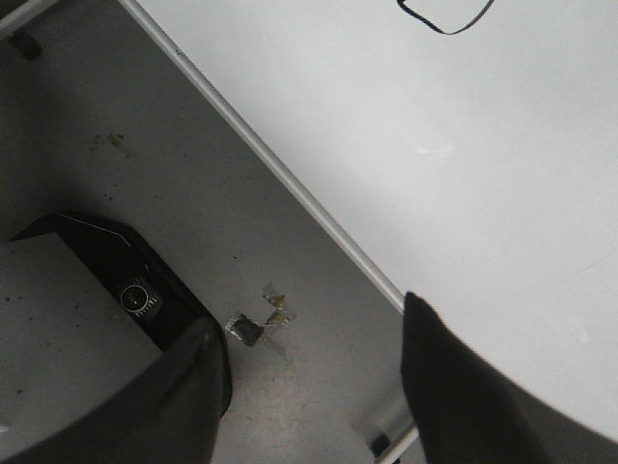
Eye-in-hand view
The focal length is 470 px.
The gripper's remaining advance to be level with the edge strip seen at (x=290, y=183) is 0.331 m.
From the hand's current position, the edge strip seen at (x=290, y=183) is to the left.
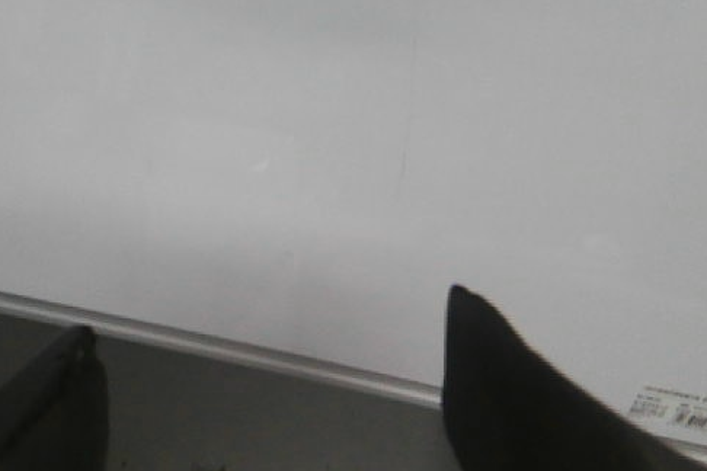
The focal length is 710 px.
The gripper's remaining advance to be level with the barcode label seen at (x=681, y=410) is 0.235 m.
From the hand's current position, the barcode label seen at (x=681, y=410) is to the right.
